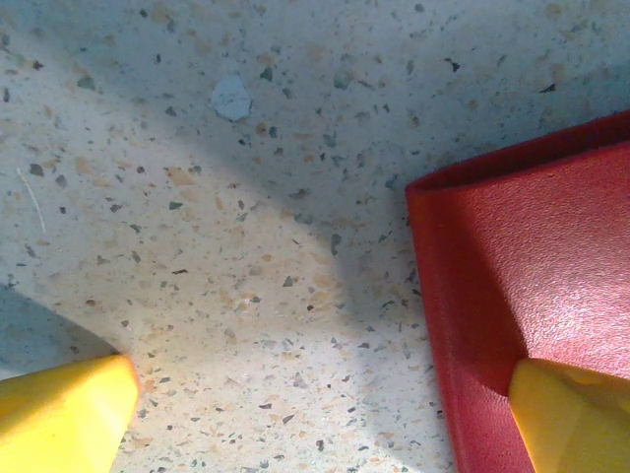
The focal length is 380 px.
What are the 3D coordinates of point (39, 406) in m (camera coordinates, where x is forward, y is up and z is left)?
(0.064, -0.029, 0.047)

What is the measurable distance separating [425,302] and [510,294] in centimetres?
1.8

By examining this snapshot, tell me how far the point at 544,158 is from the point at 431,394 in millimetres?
67

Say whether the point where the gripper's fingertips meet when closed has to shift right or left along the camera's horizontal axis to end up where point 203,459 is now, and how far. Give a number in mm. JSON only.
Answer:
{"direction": "left", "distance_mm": 32}

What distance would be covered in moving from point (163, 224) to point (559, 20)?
0.088 meters

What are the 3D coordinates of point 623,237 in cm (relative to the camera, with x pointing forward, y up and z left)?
(8.1, 0.0, -6.6)

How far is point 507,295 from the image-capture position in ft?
0.272

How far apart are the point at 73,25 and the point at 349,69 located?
0.049m

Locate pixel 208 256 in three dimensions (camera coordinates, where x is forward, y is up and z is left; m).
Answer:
(0.083, -0.005, 0.023)

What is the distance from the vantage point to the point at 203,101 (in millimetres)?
72

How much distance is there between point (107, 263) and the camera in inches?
3.22

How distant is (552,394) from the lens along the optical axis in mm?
78

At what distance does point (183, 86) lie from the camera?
0.070m

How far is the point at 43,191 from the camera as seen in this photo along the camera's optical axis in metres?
0.075

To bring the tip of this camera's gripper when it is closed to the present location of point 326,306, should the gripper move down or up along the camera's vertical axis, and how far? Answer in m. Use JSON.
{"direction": "up", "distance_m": 0.017}

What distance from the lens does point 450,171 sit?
8.0 cm

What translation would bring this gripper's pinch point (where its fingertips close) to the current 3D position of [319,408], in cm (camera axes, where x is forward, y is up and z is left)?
(1.0, -1.2, 0.0)

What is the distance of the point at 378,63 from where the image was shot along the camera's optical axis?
7.2 cm

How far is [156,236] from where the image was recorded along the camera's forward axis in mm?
81

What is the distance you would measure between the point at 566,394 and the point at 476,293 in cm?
2.5

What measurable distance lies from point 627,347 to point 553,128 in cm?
5.8

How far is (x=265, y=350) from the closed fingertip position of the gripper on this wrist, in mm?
15
